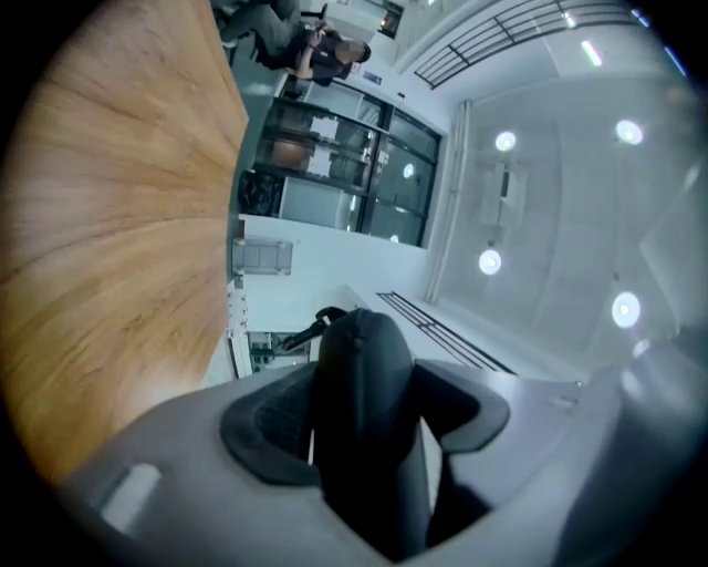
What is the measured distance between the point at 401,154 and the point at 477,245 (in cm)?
290.7

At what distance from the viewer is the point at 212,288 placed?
53.2cm

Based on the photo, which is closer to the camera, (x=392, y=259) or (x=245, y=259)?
(x=245, y=259)

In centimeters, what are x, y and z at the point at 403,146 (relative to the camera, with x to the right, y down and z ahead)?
(101.5, -325.5, 333.5)

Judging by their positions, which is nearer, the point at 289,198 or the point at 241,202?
the point at 241,202

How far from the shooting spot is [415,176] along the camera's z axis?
3774mm

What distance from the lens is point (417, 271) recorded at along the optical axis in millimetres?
4185

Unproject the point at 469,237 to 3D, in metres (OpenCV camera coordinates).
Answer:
(2.740, -1.095, 3.718)

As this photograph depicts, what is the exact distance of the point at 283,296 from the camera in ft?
9.896

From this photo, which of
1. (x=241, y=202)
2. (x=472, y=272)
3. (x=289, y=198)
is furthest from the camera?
(x=472, y=272)

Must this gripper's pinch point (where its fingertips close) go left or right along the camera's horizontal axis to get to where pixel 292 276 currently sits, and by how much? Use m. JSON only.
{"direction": "left", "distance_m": 1.298}

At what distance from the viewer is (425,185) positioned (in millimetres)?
3955

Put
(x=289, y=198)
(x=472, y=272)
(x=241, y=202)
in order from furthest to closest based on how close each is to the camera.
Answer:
1. (x=472, y=272)
2. (x=289, y=198)
3. (x=241, y=202)

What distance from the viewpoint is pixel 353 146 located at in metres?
2.947

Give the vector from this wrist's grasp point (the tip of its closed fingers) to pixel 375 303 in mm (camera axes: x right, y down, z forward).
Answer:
(235, 343, 2687)

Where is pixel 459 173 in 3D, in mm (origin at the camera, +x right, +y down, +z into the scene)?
(2469, -2704, 3399)

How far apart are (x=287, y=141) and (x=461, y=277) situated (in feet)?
16.137

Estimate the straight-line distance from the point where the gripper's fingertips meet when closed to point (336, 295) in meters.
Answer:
3.410

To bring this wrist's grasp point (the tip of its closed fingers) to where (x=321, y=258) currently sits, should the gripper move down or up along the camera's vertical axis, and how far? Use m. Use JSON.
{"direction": "up", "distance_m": 0.481}

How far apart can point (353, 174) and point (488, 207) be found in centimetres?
328.2

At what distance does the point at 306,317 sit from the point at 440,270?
3452 millimetres

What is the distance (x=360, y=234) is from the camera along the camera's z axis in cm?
334.4

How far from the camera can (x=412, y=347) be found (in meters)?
1.754

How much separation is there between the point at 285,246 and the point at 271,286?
0.791 metres

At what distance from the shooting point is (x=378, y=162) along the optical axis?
3.180 meters

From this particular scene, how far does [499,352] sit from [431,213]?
355.6 centimetres

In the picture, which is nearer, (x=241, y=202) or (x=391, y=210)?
(x=241, y=202)
